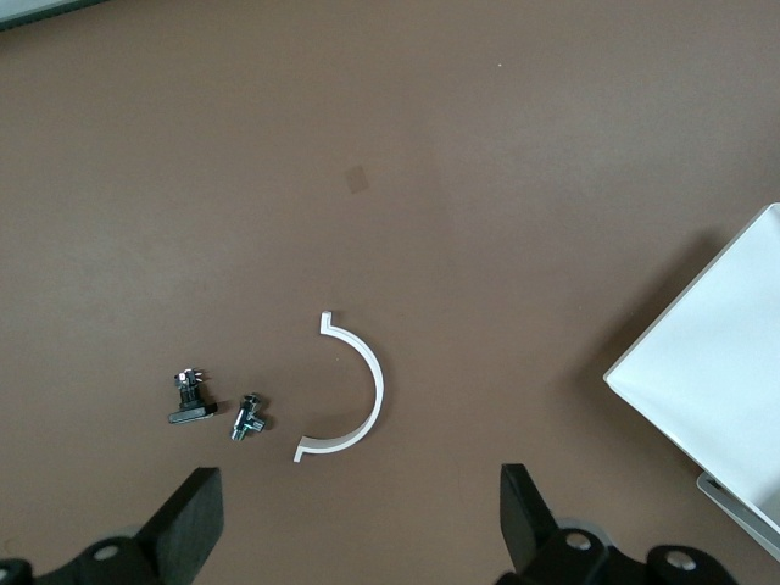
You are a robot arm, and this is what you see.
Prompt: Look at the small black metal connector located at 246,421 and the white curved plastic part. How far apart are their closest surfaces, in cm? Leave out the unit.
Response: 5

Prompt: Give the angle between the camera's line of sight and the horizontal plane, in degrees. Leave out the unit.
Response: 84

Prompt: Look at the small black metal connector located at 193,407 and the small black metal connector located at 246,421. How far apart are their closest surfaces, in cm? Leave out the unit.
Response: 3

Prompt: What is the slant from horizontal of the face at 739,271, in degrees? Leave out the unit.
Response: 7

